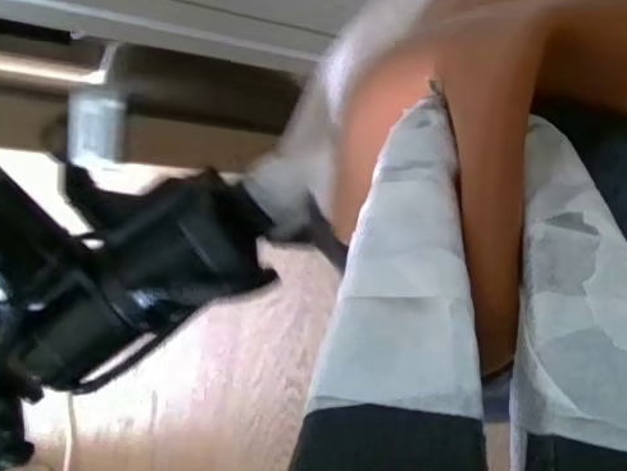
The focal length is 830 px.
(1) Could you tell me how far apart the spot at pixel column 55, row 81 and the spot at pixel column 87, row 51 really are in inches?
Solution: 1.6 inches
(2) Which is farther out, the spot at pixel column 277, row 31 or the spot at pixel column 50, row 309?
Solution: the spot at pixel column 277, row 31
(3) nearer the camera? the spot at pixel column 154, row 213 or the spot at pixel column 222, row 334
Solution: the spot at pixel column 154, row 213
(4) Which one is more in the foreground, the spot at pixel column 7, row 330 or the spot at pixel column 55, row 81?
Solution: the spot at pixel column 7, row 330
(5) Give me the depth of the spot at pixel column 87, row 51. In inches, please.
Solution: 28.9 inches
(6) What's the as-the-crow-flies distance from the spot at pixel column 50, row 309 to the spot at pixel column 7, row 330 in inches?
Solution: 1.0 inches
